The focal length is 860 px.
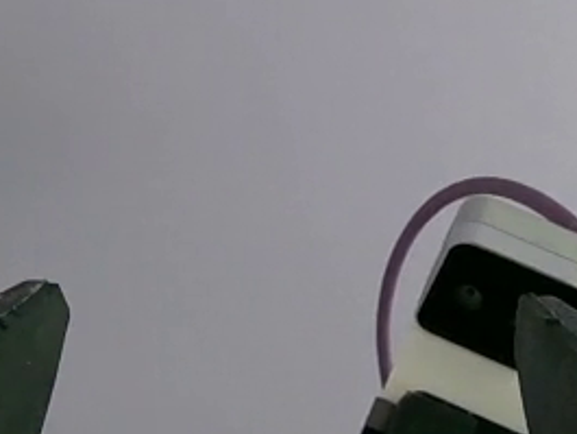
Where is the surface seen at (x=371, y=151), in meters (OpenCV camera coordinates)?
(0.071, -0.056, 0.731)

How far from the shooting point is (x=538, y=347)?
133 mm

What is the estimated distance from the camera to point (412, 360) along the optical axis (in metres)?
0.254

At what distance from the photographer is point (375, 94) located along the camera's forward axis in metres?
0.732

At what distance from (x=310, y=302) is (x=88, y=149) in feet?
0.762

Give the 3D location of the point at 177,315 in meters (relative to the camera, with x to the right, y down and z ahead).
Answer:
(-0.095, 0.084, 0.738)

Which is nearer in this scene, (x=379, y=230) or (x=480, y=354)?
(x=480, y=354)

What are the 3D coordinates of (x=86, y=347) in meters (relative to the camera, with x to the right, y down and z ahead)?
(-0.174, 0.112, 0.741)

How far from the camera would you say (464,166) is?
0.725 meters

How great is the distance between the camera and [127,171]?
743mm

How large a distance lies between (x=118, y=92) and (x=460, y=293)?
1.818 feet

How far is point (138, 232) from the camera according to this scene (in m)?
0.741

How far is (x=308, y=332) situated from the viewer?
0.731 m

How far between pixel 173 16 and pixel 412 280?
307mm

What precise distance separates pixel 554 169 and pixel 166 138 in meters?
0.333

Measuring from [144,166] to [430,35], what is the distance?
27.0cm

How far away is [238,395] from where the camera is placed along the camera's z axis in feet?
2.408

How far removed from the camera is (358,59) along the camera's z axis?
73.3cm

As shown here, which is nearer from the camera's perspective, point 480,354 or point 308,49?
point 480,354

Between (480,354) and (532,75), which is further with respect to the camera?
(532,75)

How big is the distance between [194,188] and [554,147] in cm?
30.9
